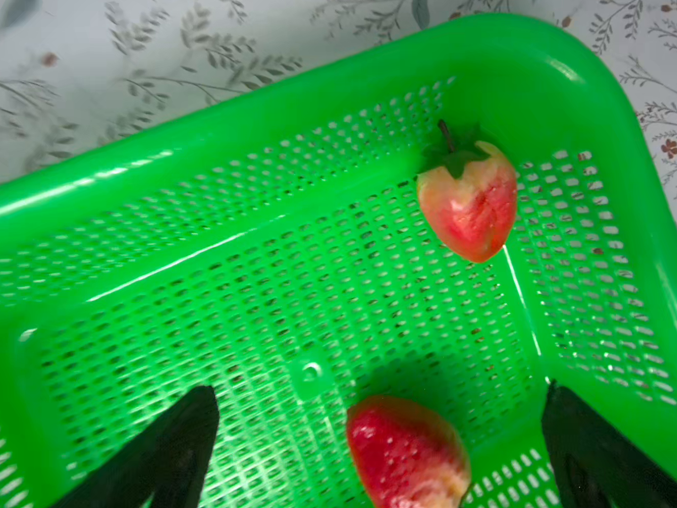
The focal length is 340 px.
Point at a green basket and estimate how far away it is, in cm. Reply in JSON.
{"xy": [228, 253], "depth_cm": 21.6}
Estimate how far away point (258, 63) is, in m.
0.22
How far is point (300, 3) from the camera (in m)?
0.23
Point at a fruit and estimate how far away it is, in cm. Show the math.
Location: (408, 451)
Endpoints: (353, 460), (468, 460)
Span in the image = 468 − 353 = 115 px
Actual span ≈ 6.5 cm
Depth = focal length × actual span ÷ span in the image = 340 × 6.5 ÷ 115 = 19.2 cm
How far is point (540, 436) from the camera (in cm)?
23.2
